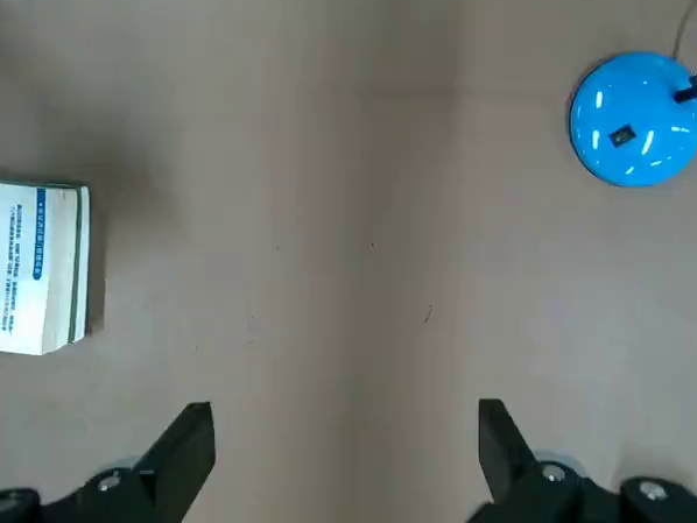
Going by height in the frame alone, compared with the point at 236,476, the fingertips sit higher.
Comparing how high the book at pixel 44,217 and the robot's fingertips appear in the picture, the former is higher.
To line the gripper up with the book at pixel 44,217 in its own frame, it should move 31.9 cm left and 4.9 cm up.
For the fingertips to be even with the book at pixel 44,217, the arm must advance 29.4 cm.
